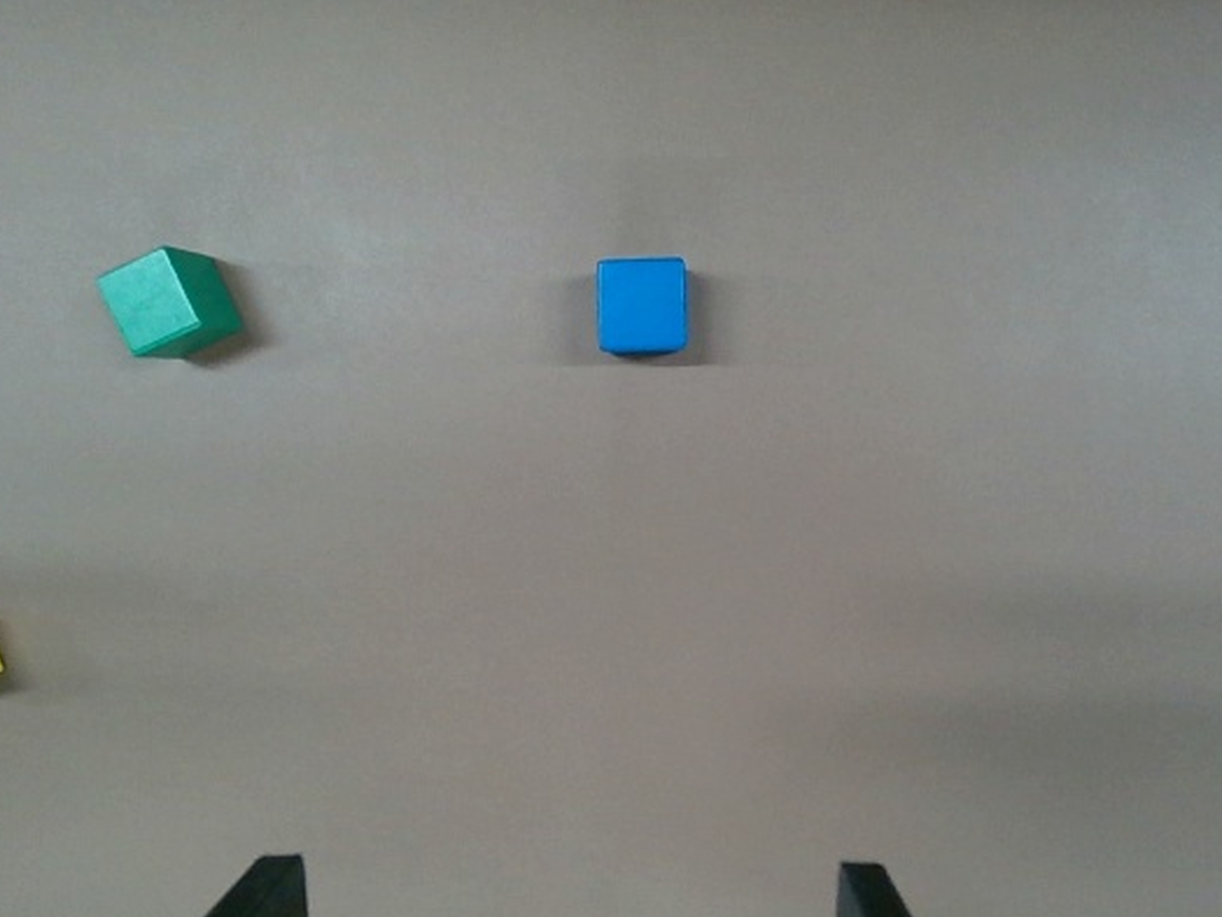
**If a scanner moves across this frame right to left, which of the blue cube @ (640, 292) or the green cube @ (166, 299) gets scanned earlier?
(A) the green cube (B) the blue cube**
B

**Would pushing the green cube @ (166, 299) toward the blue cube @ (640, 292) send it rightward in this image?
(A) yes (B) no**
A

